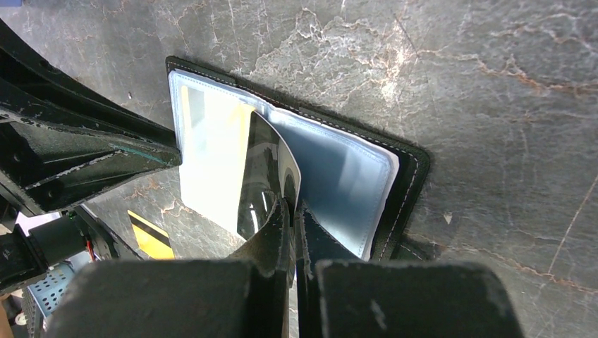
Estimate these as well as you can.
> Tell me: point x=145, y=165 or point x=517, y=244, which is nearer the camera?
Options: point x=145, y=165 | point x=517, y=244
point x=517, y=244
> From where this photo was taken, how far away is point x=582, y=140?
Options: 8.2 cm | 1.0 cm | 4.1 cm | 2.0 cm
8.2 cm
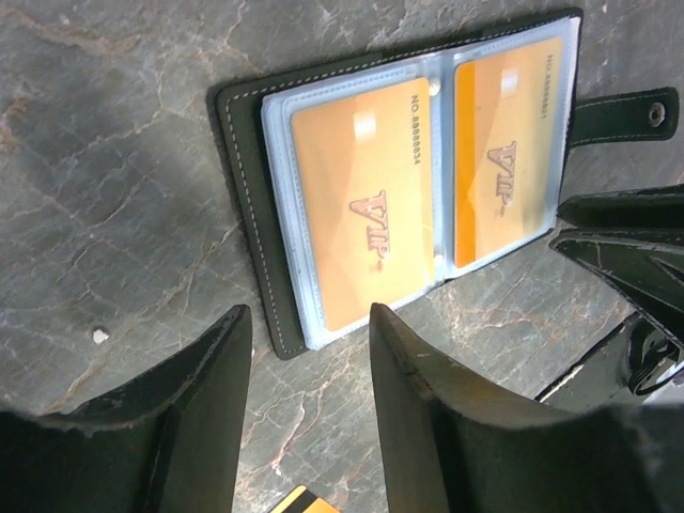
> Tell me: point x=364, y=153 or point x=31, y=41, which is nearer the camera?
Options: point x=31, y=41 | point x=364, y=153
point x=31, y=41
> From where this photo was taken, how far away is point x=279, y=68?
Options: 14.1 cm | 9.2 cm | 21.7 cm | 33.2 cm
14.1 cm
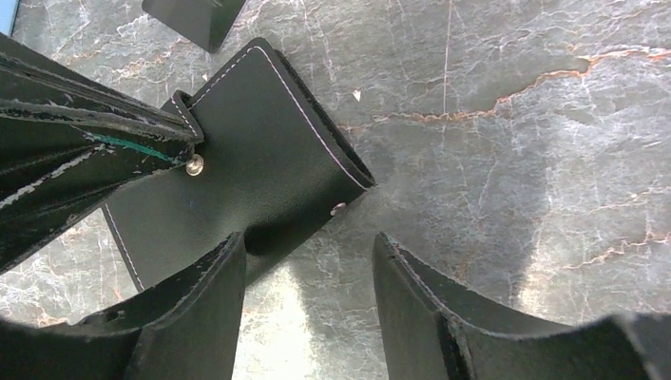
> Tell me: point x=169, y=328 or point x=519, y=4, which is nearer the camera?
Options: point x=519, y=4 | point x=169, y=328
point x=169, y=328
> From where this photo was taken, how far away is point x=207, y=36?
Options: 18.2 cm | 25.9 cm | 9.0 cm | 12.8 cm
18.2 cm
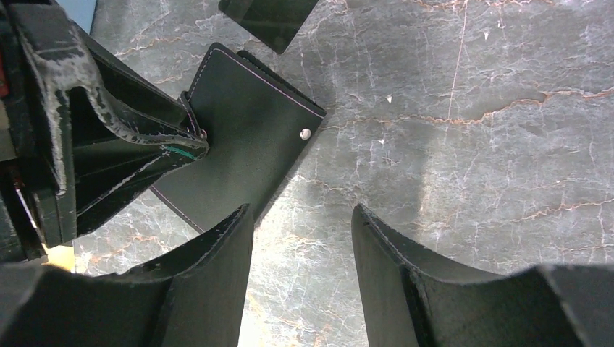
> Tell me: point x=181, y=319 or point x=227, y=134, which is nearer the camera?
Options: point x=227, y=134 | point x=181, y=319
point x=181, y=319
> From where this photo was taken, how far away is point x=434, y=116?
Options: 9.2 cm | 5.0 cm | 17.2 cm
17.2 cm
